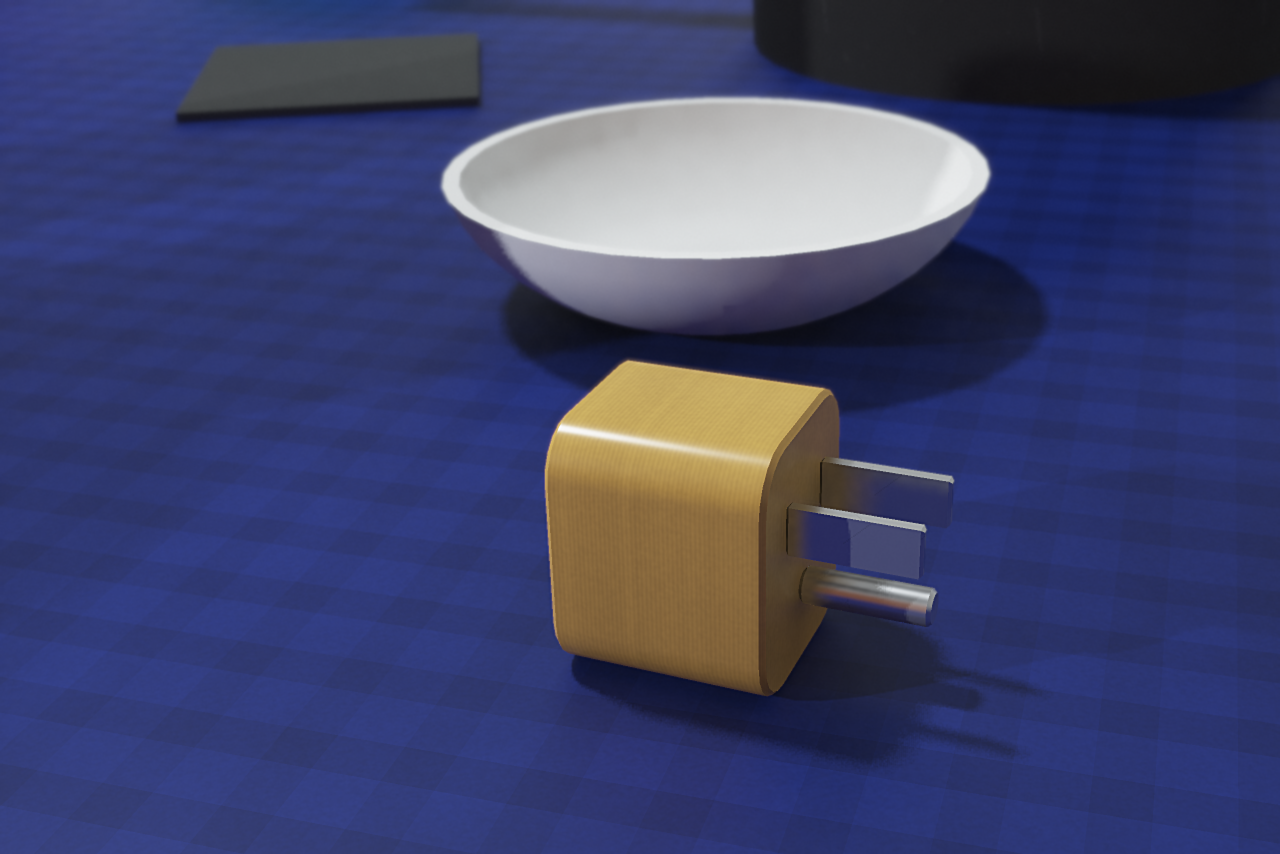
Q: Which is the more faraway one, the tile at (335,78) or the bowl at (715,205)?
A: the tile
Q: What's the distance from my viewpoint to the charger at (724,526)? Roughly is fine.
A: 19 cm
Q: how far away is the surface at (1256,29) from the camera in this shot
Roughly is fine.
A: 45 cm
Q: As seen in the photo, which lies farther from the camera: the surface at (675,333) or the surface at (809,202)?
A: the surface at (809,202)
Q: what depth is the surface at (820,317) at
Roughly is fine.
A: 29 cm
